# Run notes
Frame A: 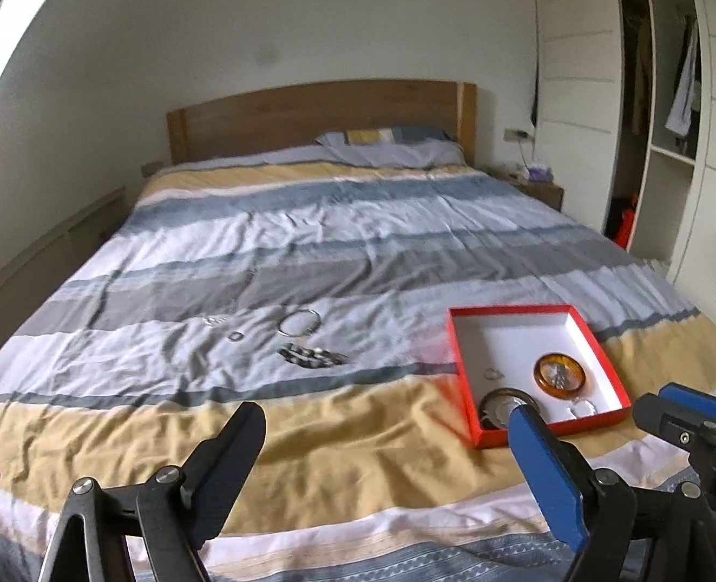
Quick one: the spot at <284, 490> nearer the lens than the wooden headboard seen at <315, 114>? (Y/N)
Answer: Y
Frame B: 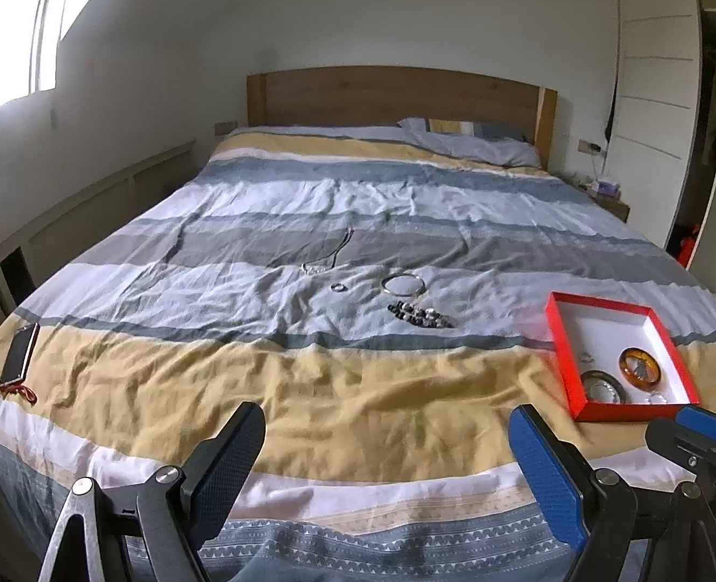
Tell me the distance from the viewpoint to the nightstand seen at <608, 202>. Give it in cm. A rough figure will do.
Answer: 153 cm
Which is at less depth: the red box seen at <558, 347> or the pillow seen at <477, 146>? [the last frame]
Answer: the red box
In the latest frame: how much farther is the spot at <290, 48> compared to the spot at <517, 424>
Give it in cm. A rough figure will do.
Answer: 149 cm
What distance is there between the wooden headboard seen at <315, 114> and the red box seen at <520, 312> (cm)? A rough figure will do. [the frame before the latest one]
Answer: 170 cm
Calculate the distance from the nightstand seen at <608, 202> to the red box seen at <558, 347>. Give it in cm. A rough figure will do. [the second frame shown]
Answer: 179 cm
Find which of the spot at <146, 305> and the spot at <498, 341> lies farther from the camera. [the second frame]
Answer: the spot at <146, 305>
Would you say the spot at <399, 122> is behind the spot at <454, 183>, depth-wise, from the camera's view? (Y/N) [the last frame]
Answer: Y
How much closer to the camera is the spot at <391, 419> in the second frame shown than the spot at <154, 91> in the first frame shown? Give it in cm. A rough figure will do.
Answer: 122 cm
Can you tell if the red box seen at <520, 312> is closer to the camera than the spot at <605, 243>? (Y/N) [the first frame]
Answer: Y
